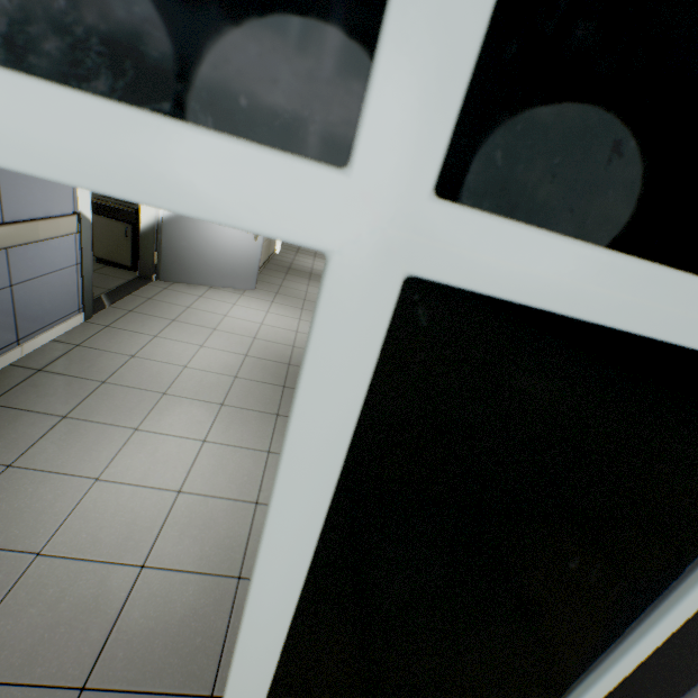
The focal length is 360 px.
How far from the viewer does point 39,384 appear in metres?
2.90

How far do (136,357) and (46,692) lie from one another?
8.67ft

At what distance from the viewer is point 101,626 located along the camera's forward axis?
164 cm

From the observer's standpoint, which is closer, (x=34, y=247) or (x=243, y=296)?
(x=34, y=247)

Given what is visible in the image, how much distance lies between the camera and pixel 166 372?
3476 millimetres

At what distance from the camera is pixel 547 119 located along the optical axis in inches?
12.2

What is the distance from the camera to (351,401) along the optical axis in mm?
393

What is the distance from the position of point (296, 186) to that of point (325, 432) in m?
0.26

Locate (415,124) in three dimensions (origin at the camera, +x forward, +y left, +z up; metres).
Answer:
(0.28, -0.05, 0.18)

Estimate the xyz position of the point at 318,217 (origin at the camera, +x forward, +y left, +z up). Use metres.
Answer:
(0.31, 0.03, 0.11)

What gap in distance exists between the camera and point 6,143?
280 mm

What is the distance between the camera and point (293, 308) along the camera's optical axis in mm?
5949

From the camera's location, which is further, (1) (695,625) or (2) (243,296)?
(2) (243,296)

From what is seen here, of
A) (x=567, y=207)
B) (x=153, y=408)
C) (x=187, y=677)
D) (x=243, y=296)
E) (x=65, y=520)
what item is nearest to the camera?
(x=567, y=207)

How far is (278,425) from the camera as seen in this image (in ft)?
10.5

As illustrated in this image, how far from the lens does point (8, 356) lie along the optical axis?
2.99m

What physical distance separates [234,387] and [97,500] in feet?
5.01

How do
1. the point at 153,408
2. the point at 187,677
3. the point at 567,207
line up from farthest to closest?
the point at 153,408 → the point at 187,677 → the point at 567,207

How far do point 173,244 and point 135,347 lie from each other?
219 cm

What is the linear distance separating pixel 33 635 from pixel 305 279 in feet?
22.2

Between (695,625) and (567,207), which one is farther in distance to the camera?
(695,625)

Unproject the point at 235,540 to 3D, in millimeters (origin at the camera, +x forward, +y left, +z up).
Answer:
(2161, 677, -1142)

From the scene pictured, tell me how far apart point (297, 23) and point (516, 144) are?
21 cm
